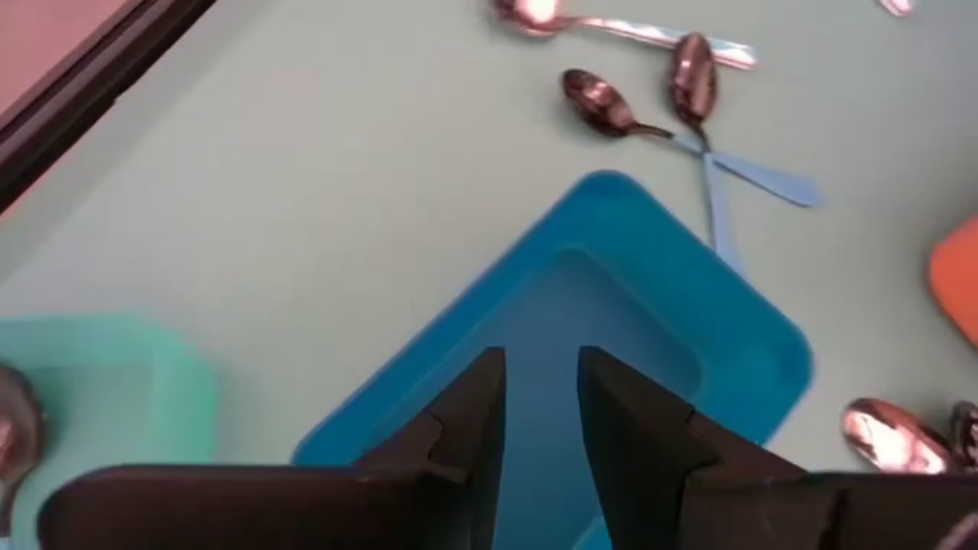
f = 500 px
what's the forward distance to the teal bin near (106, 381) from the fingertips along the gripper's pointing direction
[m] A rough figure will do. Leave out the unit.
0.11
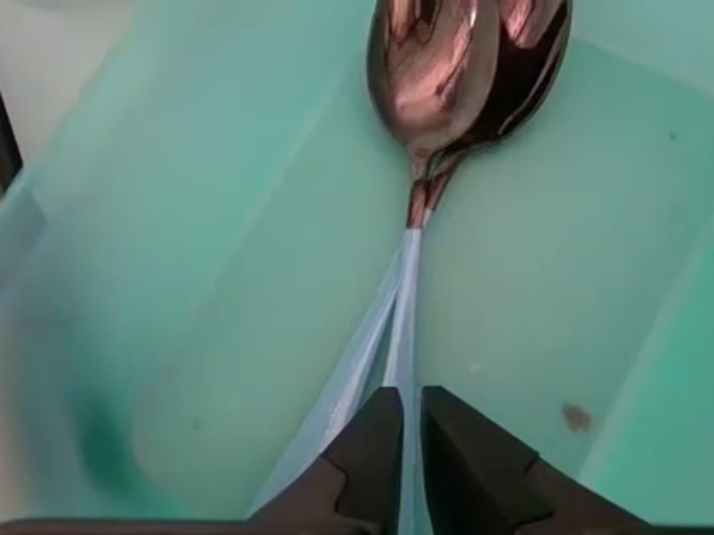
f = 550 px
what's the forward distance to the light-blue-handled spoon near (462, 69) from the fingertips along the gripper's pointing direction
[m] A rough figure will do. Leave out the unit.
0.05
